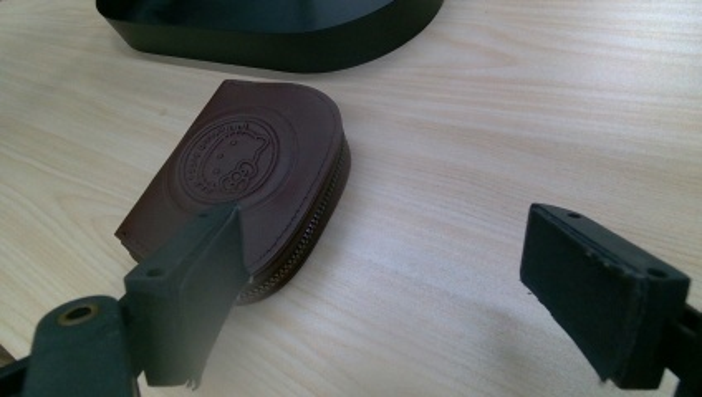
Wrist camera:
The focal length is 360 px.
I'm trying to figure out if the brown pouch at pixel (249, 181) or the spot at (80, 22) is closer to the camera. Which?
The brown pouch at pixel (249, 181).

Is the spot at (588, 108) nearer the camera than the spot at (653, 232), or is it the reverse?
The spot at (653, 232).

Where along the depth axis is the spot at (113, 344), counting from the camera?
Roughly 54 millimetres.

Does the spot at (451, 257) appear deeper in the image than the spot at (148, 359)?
Yes.

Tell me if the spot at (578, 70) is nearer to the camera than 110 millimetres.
No.

